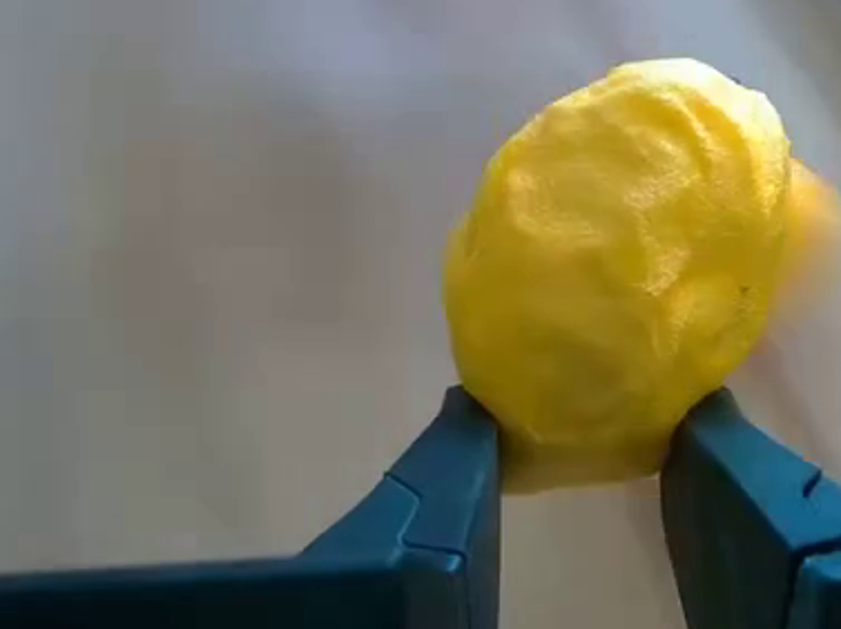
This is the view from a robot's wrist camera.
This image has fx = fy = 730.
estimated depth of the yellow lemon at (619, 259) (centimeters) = 8.8
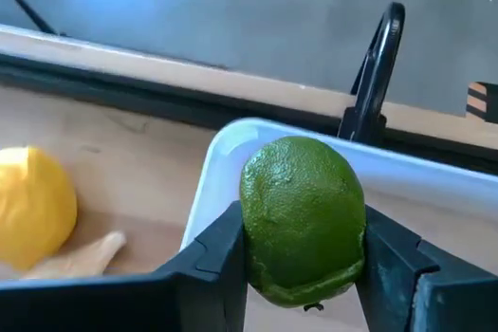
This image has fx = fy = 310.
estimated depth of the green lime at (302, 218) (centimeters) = 8.2
